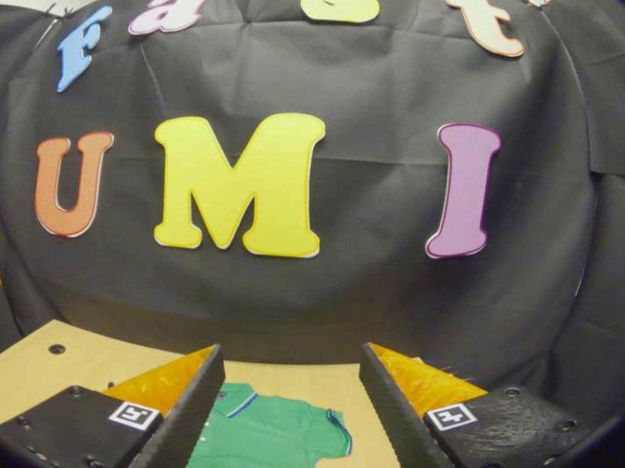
Input: Which object, the spot at pixel <294, 156> or the spot at pixel <466, 360>, has more distance to the camera? Answer in a sentence.
Output: I'd go with the spot at pixel <466, 360>.
Input: How far off is the spot at pixel <367, 101> from whoever took this picture, in mm? Answer in a sentence.
Output: Its depth is about 543 mm.
Input: How far do you reckon the spot at pixel <279, 319> is from the spot at pixel <367, 101>, in mm? Tell me briefly.
Output: Best guess: 572 mm.
